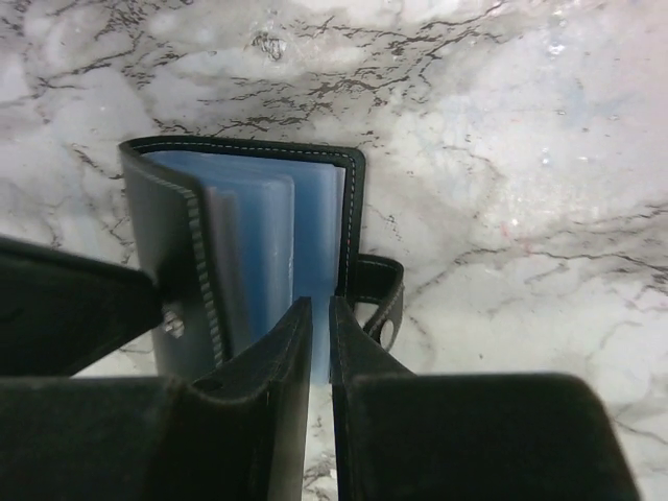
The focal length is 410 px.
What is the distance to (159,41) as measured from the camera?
0.471 feet

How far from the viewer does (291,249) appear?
5.68 inches

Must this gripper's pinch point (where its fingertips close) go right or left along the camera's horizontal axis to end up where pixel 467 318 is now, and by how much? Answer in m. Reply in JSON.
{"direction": "right", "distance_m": 0.059}

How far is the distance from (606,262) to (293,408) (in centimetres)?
12.5

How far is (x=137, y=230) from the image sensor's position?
12.5cm

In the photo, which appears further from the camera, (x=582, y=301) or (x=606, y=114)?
(x=582, y=301)

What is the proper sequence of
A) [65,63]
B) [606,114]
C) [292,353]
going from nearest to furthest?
1. [292,353]
2. [606,114]
3. [65,63]

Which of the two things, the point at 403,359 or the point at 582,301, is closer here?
the point at 582,301

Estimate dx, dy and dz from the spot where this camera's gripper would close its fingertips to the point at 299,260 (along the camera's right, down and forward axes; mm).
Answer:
(-8, -17, 3)

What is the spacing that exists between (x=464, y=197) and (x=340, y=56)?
0.065 meters

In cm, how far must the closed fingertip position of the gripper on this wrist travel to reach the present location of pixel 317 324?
1.5

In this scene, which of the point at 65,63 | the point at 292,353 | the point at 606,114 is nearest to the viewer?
the point at 292,353

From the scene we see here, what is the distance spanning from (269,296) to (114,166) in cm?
8.9

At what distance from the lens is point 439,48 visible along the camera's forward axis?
0.130 meters

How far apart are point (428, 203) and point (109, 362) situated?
7.11 inches

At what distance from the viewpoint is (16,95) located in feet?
0.528

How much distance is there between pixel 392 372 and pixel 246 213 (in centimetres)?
7.0

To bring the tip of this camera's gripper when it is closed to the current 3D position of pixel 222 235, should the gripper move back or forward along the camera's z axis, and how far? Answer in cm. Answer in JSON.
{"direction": "back", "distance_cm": 4.3}

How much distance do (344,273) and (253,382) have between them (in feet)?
0.274

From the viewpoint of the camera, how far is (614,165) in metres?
0.134

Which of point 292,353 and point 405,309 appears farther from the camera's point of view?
point 405,309

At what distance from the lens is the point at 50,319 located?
0.105m

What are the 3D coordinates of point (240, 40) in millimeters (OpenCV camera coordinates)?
(-33, -73, 139)

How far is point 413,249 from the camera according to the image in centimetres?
15.8

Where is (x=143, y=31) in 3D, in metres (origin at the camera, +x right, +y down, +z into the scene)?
(-0.068, -0.078, 0.143)

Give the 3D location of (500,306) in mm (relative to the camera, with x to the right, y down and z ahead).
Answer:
(64, 21, 161)

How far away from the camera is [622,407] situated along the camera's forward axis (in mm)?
169
